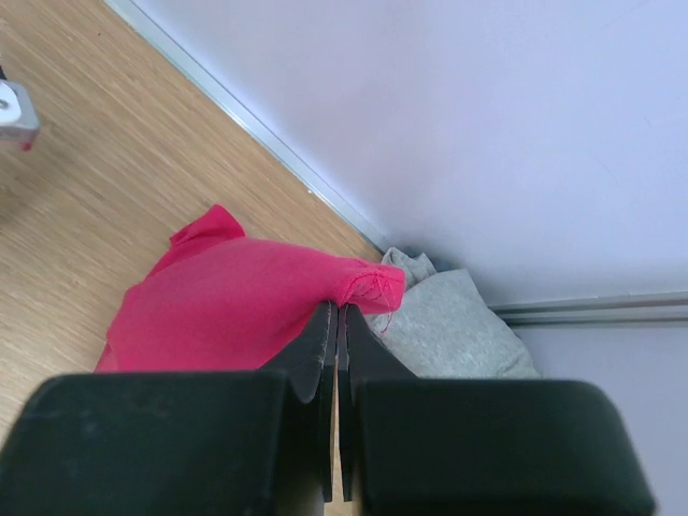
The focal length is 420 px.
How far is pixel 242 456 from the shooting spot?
31 millimetres

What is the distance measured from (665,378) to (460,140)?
35.5 centimetres

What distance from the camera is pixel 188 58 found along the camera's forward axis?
549 mm

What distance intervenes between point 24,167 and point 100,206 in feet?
0.26

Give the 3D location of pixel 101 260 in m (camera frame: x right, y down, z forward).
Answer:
(-0.269, 0.003, 0.461)

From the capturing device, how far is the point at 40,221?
0.44m

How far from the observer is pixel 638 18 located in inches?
12.04

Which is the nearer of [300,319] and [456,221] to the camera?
[300,319]

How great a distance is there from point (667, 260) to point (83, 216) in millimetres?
651

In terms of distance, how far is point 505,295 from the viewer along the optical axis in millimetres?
675

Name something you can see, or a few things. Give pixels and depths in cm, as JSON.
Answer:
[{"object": "light grey folded t-shirt", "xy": [457, 328], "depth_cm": 53.2}]

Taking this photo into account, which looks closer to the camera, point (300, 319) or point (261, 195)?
point (300, 319)

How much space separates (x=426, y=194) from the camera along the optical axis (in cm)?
56.6

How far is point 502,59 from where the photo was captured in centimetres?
37.4

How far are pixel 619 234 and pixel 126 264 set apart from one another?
1.831ft

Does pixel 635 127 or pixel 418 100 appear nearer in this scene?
pixel 635 127

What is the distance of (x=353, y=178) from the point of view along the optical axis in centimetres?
61.3

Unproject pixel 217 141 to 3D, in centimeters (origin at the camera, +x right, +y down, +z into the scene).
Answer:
(-16.9, -15.4, 55.6)
